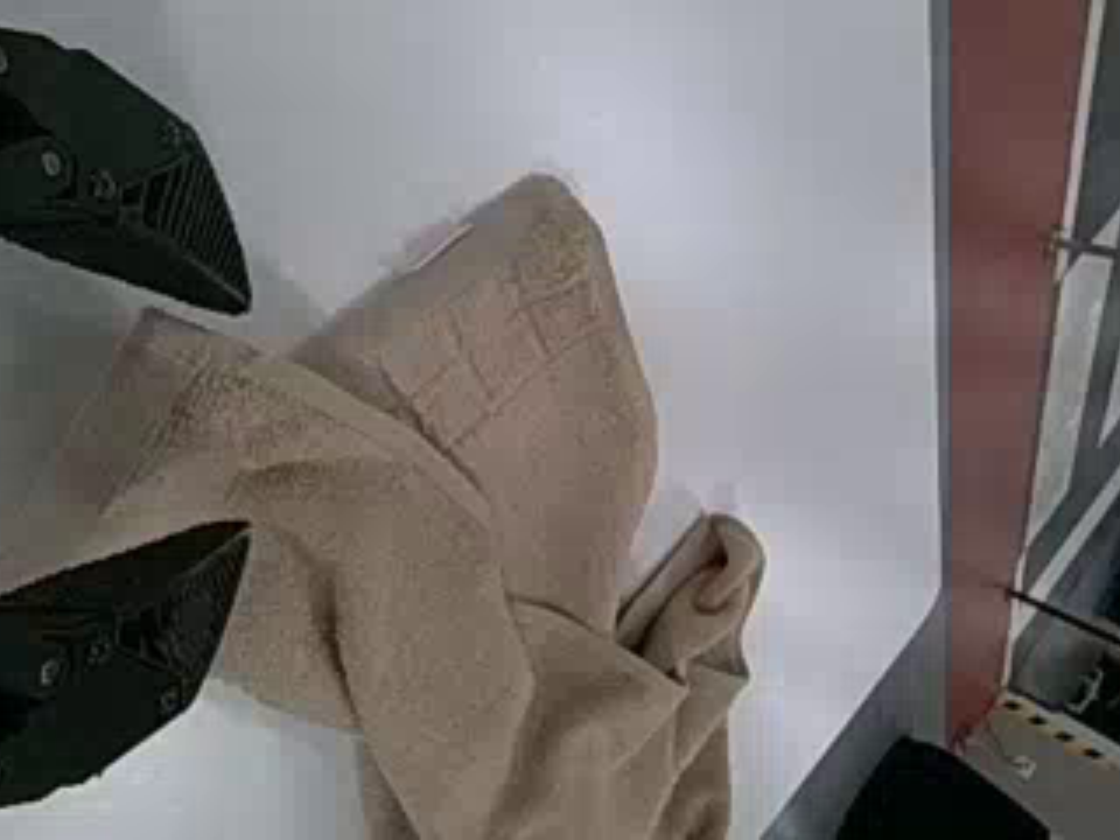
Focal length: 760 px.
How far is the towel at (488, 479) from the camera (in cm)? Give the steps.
True size: about 19.8 cm
Edges: (340, 727), (610, 276)
Apparent size = sqrt((610 - 340)^2 + (727 - 276)^2) = 526 px
Depth = focal length * true size / apparent size = 760 * 19.8 / 526 = 28.6 cm
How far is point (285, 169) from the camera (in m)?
0.214
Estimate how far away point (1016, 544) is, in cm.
440.2
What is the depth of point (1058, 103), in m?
2.532
